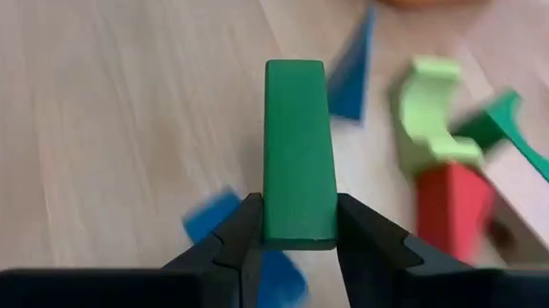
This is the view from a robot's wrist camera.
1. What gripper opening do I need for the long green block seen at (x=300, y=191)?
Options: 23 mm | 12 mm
23 mm
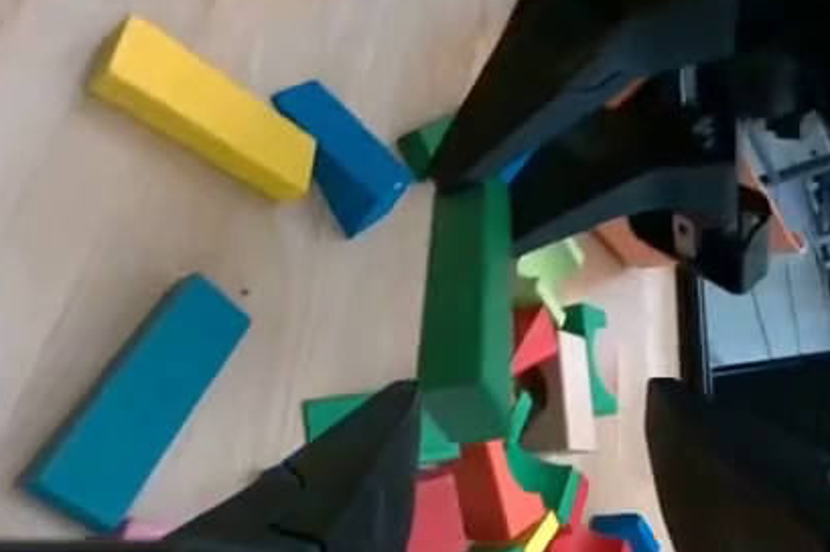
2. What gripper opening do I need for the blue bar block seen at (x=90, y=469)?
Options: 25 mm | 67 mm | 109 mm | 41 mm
25 mm
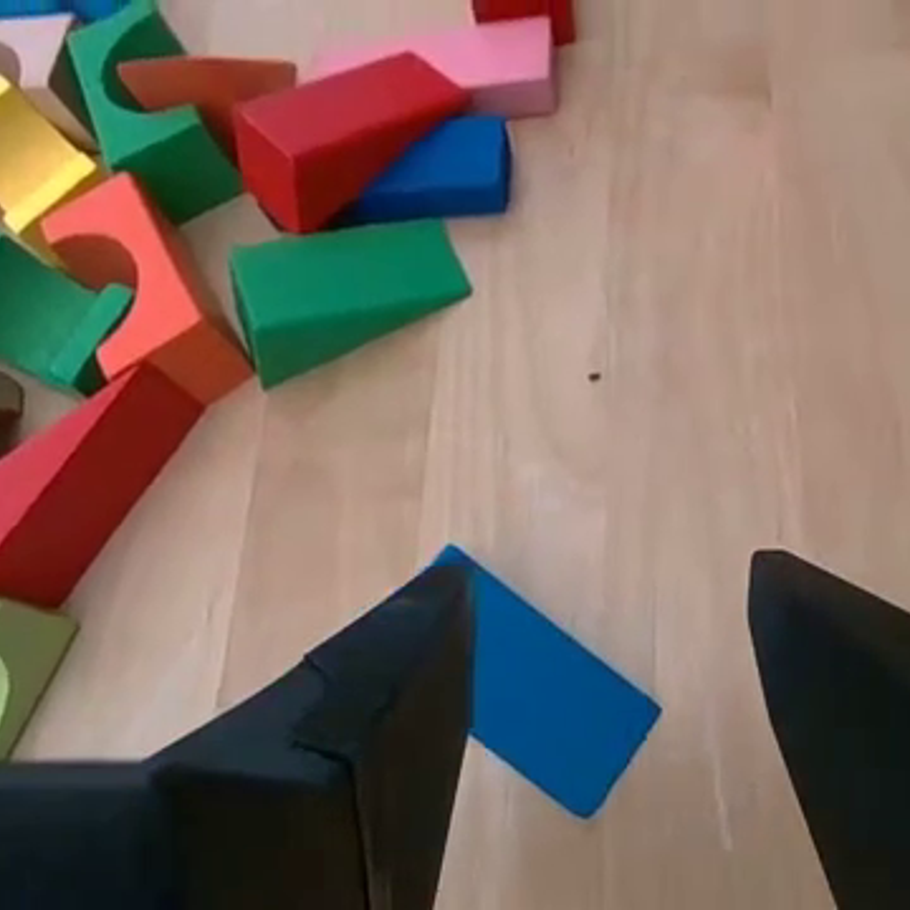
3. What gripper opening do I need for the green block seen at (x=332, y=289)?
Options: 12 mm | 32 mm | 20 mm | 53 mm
32 mm
